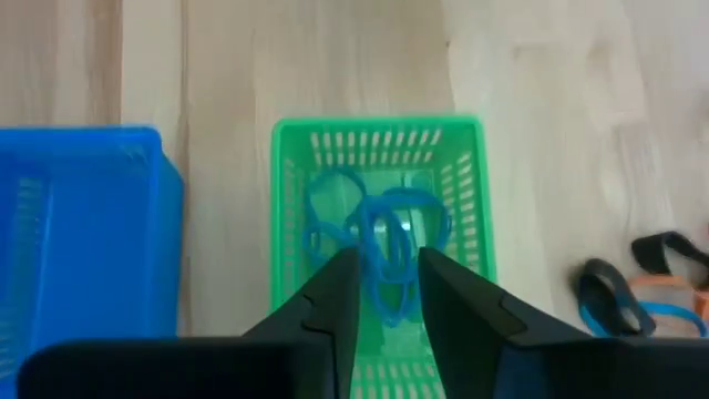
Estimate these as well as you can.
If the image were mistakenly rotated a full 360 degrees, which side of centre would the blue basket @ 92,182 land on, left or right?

left

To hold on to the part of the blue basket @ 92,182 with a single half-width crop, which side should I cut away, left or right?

right

